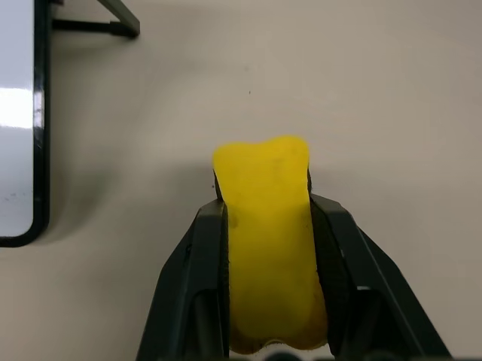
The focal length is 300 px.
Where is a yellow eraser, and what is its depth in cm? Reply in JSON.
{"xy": [266, 226], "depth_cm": 8.9}
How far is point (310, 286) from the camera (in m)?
0.08
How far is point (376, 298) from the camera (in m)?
0.06
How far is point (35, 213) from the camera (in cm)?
12.2
